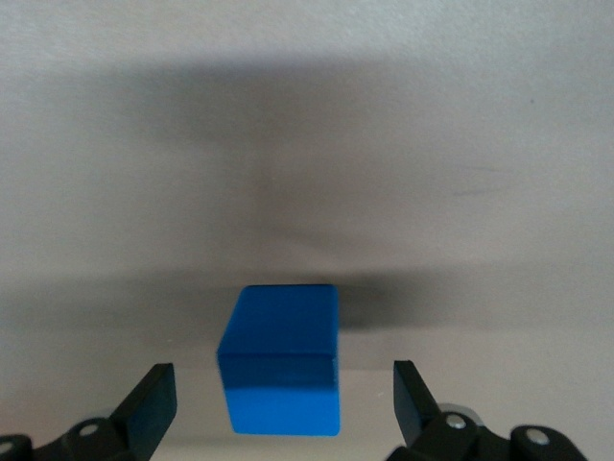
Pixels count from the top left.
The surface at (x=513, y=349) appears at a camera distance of 7.7 in.
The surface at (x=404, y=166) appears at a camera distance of 6.3 in.
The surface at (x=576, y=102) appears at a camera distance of 5.7 in.
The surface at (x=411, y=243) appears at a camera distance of 6.9 in.
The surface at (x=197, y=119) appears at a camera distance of 6.2 in.
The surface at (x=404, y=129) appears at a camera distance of 6.0 in.
